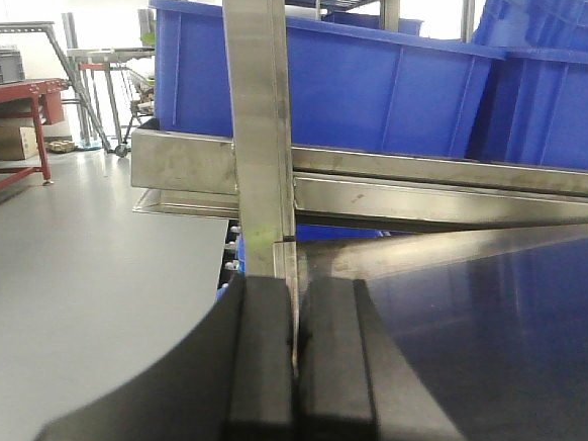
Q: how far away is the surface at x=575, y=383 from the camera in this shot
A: Around 12.4 inches
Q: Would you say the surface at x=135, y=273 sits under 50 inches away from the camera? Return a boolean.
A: False
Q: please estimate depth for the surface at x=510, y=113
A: Around 26.4 inches
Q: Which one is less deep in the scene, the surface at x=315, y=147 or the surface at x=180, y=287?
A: The surface at x=315, y=147
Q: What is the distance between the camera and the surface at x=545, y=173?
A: Around 24.6 inches
